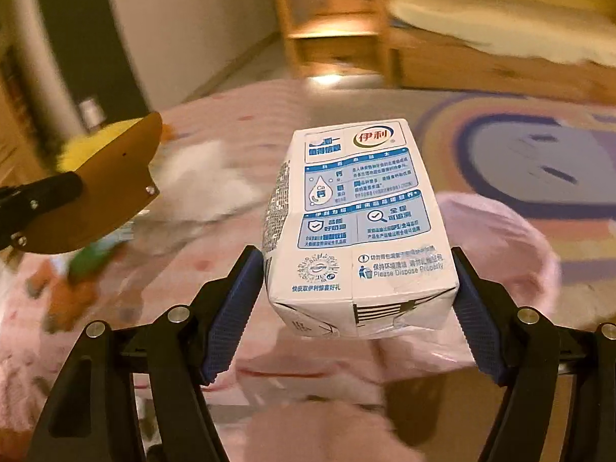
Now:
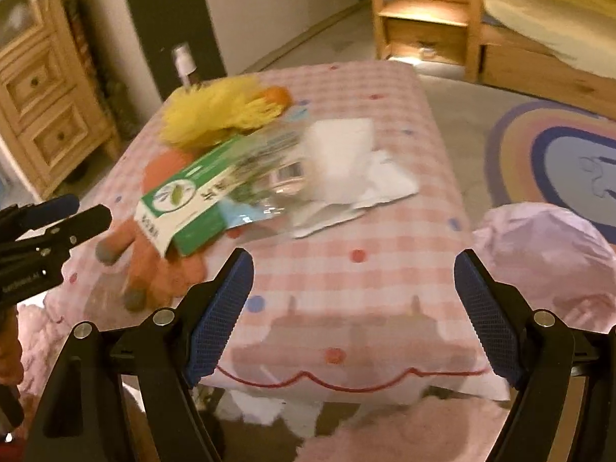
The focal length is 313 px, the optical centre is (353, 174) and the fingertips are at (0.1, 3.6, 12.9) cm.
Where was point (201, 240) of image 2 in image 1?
[91, 268]
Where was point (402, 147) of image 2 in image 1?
[257, 160]
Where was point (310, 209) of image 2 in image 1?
[167, 229]
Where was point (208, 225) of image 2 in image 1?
[94, 254]
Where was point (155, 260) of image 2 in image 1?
[62, 289]
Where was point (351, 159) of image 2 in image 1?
[200, 178]
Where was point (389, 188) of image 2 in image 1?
[234, 201]
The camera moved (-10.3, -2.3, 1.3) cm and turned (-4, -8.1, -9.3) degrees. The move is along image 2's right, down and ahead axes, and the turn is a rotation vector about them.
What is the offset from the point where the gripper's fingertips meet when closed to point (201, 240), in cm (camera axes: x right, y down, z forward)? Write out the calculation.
Same point in image 1: (91, 268)
Lens distortion: too large to triangulate
Estimated depth ≈ 24.0 cm
Right of the camera ≈ -12.9 cm
Down from the camera ≈ 5.7 cm
From the fingertips = (right, down, depth) − fingertips = (-12.9, 5.7, 24.0) − (0.1, 3.6, 12.9) = (-13.0, 2.1, 11.1) cm
Between the fingers? no
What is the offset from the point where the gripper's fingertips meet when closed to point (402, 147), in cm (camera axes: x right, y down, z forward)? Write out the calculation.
Same point in image 1: (257, 160)
Lens distortion: small
Without the rotation = (257, 160) rotated by (4, 8.1, 9.3) degrees = (308, 127)
Parallax in x = 308 − 402 = -94 px
Pixels from centre = 308 − 353 = -45 px
Depth = (focal length × move right − pixels from centre × move ahead) / parallax = (313 × (-10.3) − (-45) × 1.3) / (-94) = (-3223.9 − (-58.5)) / (-94) = -3165.4 / (-94) = 33.7 cm
Right of the camera = (x − centre x) × depth / focal length = (402 − 353) × 33.7 / 313 = 5.3 cm
Down from the camera = (y − centre y) × depth / focal length = (147 − 174) × 33.7 / 313 = -2.9 cm
From the fingertips = (right, down, depth) − fingertips = (5.3, -2.9, 33.7) − (0.1, 3.6, 12.9) = (5.2, -6.5, 20.8) cm
Between the fingers? no
